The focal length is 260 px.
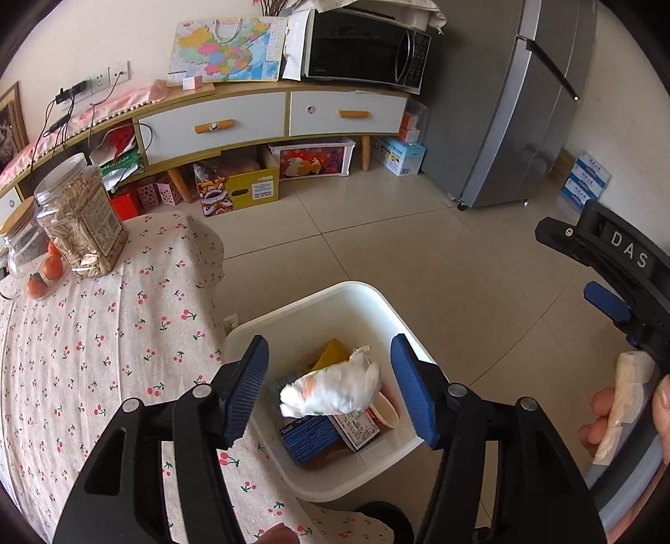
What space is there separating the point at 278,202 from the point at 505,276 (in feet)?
2.82

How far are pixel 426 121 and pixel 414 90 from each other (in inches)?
8.54

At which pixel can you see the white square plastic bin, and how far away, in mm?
(289,312), 315 mm

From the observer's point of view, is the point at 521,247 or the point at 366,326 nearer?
the point at 366,326

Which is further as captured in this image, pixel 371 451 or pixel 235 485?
pixel 371 451

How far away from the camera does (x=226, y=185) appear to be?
740 mm

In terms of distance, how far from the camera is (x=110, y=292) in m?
0.23

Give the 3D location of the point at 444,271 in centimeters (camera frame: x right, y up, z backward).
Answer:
(35.9, 1.7, -75.8)

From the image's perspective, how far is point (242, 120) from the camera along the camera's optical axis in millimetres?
665

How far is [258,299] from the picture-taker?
623 mm

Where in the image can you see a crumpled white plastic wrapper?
(330, 391)

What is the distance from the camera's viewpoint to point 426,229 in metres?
0.88

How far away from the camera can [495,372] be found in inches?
21.75

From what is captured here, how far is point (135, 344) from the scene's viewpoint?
20.3 cm

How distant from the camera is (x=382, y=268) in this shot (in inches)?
28.91

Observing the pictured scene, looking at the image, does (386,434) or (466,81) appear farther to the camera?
(466,81)

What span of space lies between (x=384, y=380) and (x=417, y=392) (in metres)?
0.34

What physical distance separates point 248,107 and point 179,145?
0.24m

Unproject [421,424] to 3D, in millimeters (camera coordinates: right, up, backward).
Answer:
(30, -48, -71)
